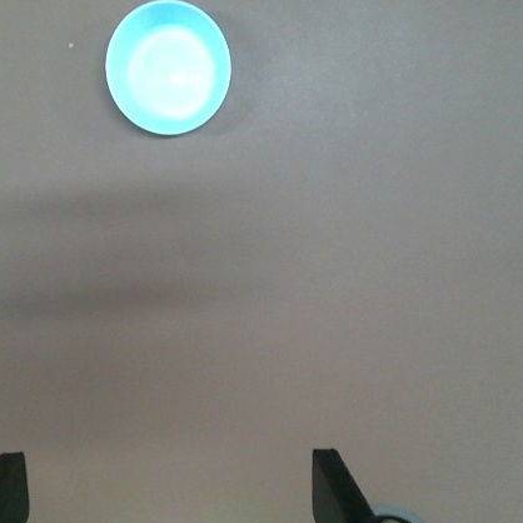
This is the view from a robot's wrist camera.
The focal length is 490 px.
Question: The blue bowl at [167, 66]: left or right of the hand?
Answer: Going by the photo, left.

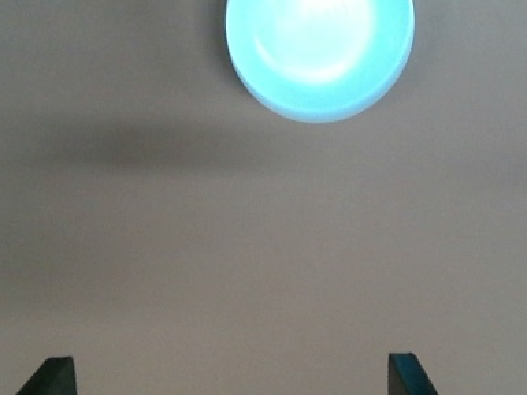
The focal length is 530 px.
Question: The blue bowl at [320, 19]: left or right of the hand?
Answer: Going by the photo, right.

